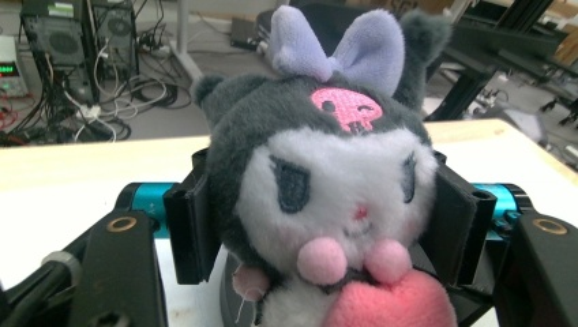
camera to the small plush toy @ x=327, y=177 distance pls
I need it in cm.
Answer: The depth is 7 cm.
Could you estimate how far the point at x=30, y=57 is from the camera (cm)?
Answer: About 114 cm.
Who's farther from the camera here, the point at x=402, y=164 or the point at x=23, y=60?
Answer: The more distant is the point at x=23, y=60.
